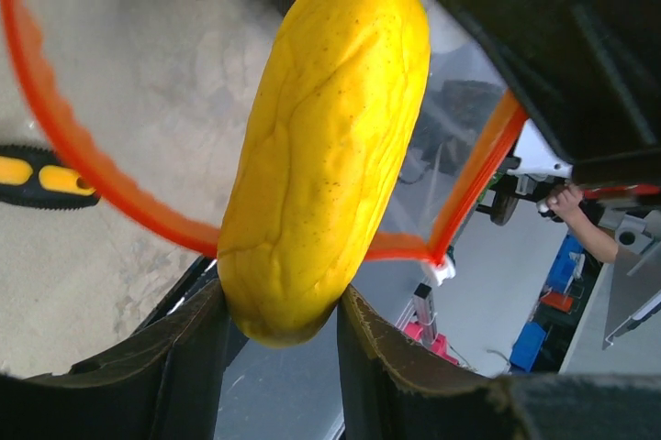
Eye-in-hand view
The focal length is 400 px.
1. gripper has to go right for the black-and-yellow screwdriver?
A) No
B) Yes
A) No
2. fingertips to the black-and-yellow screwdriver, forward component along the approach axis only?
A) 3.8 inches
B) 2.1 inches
B) 2.1 inches
